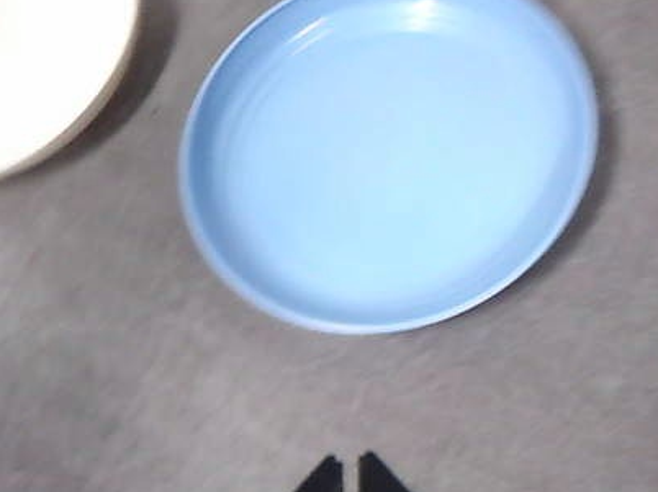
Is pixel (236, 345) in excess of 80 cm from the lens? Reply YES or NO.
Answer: NO
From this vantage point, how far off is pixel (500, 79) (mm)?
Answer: 374
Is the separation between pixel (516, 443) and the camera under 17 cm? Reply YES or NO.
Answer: NO
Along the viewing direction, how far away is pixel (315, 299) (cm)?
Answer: 35.1
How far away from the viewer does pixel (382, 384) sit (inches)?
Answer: 13.2
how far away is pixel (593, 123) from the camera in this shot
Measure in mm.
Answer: 334
